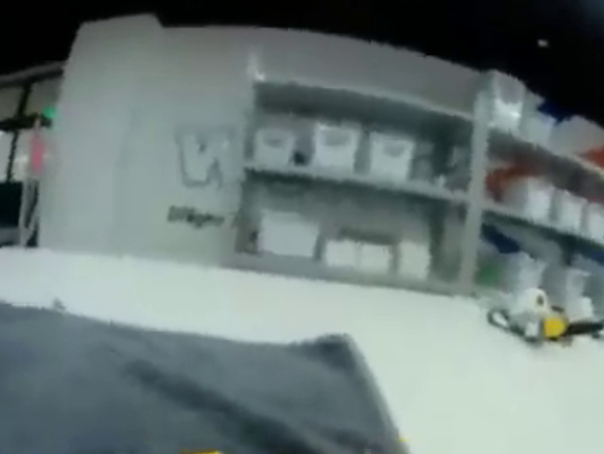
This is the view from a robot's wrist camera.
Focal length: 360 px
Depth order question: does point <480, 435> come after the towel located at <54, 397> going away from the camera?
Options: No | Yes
Yes
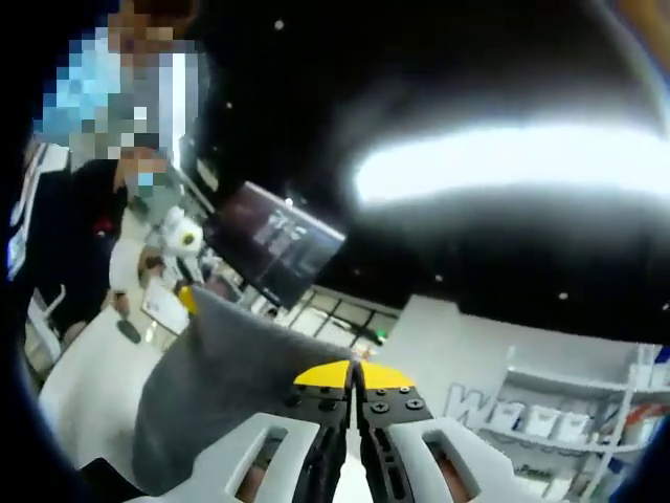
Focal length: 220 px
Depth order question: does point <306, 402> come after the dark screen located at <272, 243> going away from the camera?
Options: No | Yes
No
